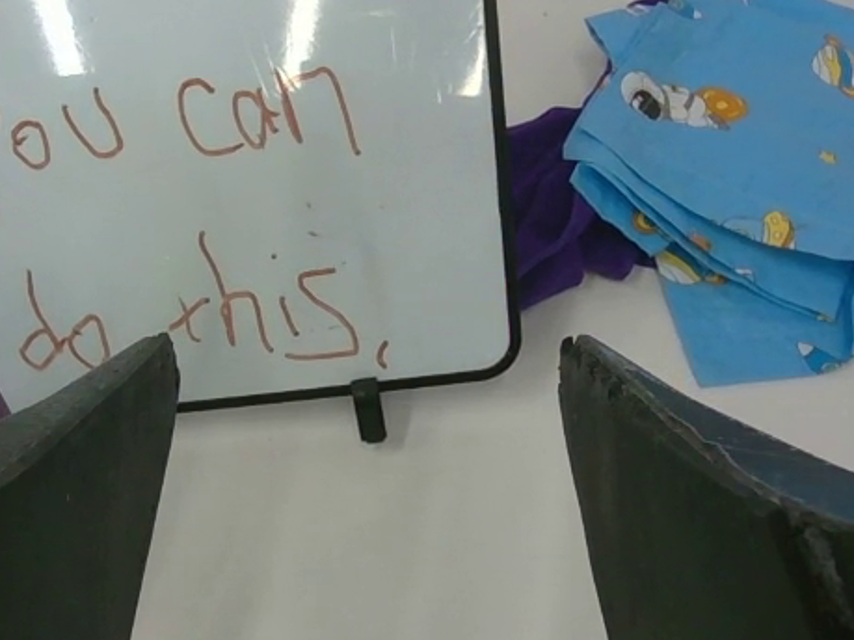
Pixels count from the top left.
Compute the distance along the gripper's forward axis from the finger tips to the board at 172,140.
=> 186 millimetres.
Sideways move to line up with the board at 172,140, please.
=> 88 millimetres to the left.
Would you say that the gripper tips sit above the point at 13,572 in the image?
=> Yes.
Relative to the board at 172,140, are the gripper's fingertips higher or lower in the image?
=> Lower.
